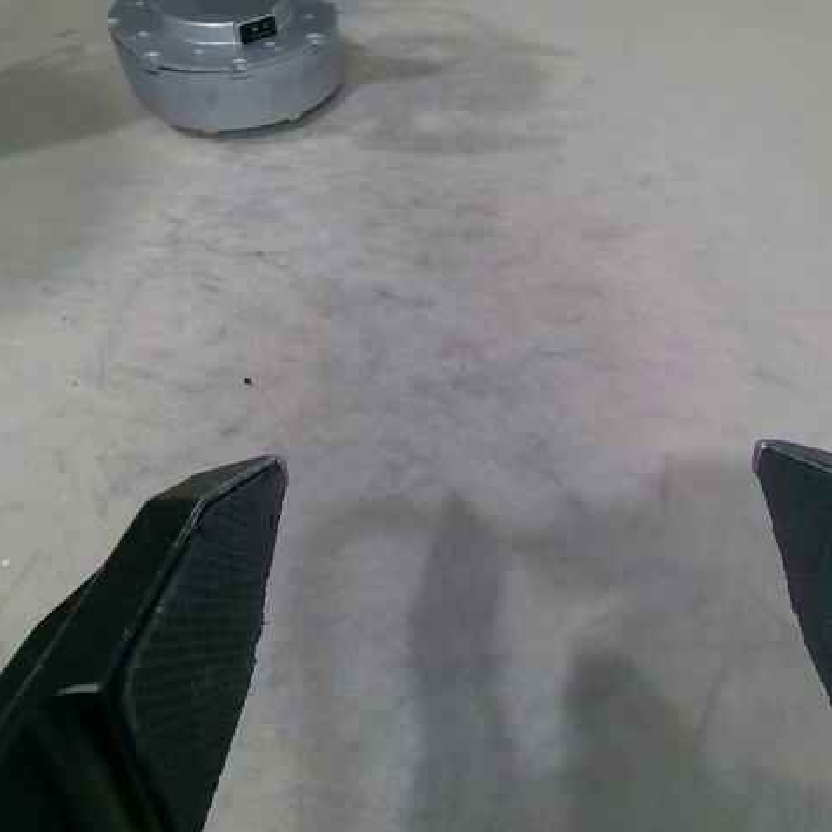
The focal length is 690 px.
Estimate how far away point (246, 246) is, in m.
0.243
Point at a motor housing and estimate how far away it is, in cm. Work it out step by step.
Location: (228, 79)
Edge pixels: (122, 67), (342, 67)
Span in the image = 342 - 122 = 220 px
Actual span ≈ 8.9 cm
Distance = focal length × actual span / span in the image = 690 × 8.9 / 220 = 27.9 cm
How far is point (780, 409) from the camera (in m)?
0.202
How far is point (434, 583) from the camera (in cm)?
16.7
